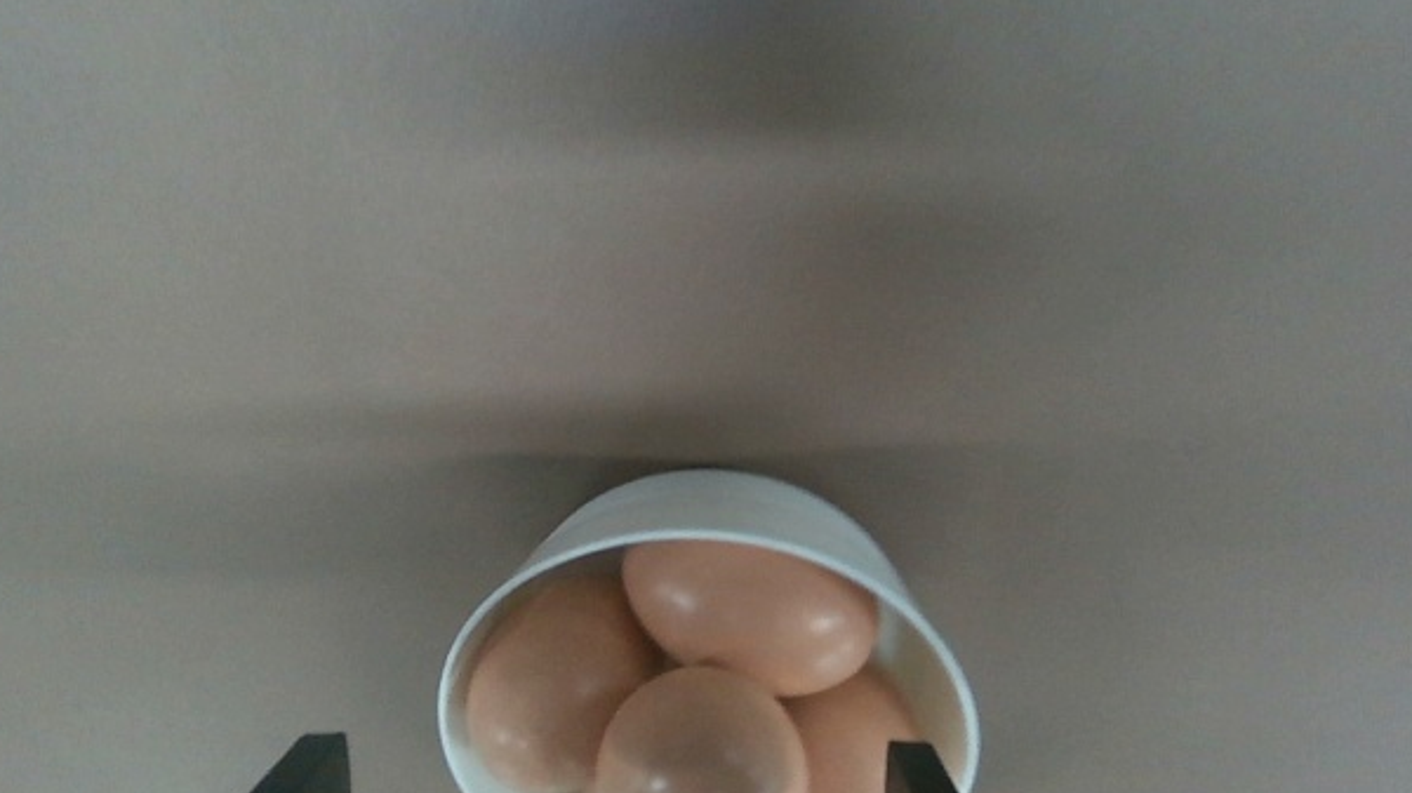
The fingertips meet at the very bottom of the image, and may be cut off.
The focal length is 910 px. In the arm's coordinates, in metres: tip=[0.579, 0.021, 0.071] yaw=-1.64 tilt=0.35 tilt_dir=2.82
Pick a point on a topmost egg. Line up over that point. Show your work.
Topmost egg: pixel (704, 770)
Going straight down, the gripper lands at: (648, 637)
Gap right in the picture ≈ 0.013 m
Gap up in the picture ≈ -0.017 m
Picture right, in the arm's axes = (cos(yaw), sin(yaw)) = (cos(-1.64), sin(-1.64)) = (-0.069, -0.998)
Picture up, in the arm's axes = (-sin(yaw), cos(yaw)) = (0.998, -0.069)
Move = gap right × picture right + gap up × picture up = 0.013 × (-0.069, -0.998) + (-0.017) × (0.998, -0.069) = (-0.018, -0.012) m
New position = tip + move = (0.579, 0.021) + (-0.018, -0.012) = (0.561, 0.009) m
Distance to move = √((-0.018)² + (-0.012)²) = 0.022 m
Already lined up (within 0.02 m)? 0.022 ≥ 0.02, so no
